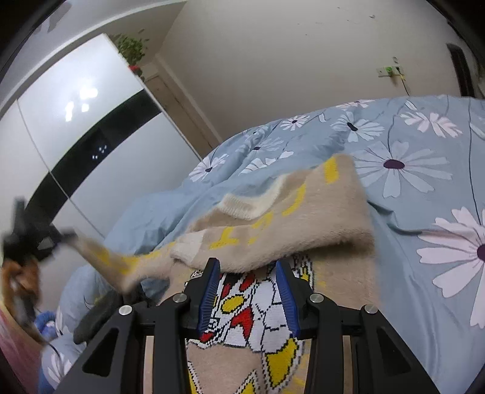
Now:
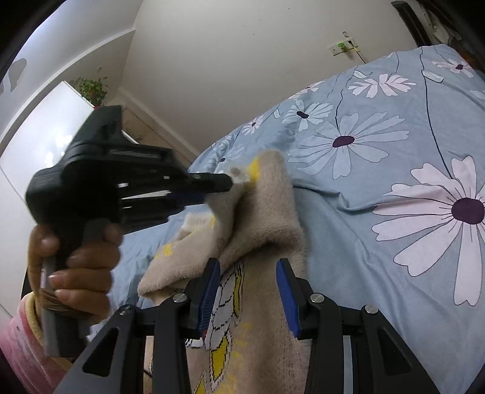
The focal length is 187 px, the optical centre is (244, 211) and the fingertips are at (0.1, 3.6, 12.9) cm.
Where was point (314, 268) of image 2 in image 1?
[380, 276]
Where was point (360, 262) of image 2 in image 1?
[407, 278]
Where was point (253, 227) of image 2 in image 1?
[327, 225]
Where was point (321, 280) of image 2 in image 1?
[385, 288]
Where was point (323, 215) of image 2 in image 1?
[380, 228]
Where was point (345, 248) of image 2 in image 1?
[397, 263]
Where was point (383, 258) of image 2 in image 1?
[424, 279]
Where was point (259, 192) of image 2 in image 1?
[337, 192]
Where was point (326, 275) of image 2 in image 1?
[387, 284]
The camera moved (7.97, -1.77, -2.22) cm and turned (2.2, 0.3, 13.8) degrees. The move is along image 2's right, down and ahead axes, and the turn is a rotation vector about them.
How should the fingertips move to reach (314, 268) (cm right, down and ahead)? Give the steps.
Same point in image 1: (380, 276)
Lens distortion: too large to triangulate
Depth ≈ 15.8 cm
Right of the camera ≈ 6.5 cm
Down from the camera ≈ 5.3 cm
From the fingertips = (right, down, depth) - fingertips = (6.5, 5.3, 15.8) - (0.1, 3.6, 12.9) = (6.4, 1.7, 2.9) cm
Between the fingers? no
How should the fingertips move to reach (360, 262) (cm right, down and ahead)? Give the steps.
Same point in image 1: (407, 278)
Lens distortion: too large to triangulate
Depth ≈ 16.5 cm
Right of the camera ≈ 12.4 cm
Down from the camera ≈ 5.5 cm
From the fingertips = (right, down, depth) - fingertips = (12.4, 5.5, 16.5) - (0.1, 3.6, 12.9) = (12.3, 1.9, 3.6) cm
Between the fingers? no
